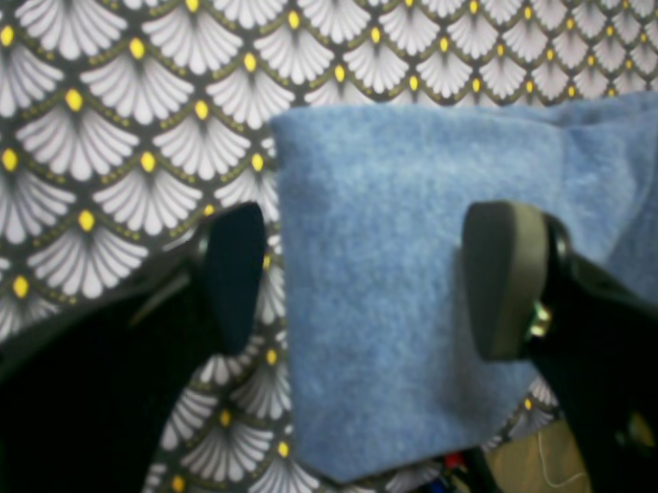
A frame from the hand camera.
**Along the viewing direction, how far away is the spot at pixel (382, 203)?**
Along the camera's viewing axis, the spot at pixel (382, 203) is 4.4 inches out.

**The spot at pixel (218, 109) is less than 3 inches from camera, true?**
No

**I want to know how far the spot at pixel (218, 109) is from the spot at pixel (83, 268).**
Measured in 3D, the distance from the spot at pixel (218, 109) to the spot at pixel (83, 268) is 2.9 inches.

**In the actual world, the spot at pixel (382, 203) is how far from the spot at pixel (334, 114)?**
The segment joining the spot at pixel (382, 203) and the spot at pixel (334, 114) has a length of 1.3 inches.

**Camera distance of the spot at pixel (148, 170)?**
The range from the camera to the spot at pixel (148, 170) is 5.4 inches.

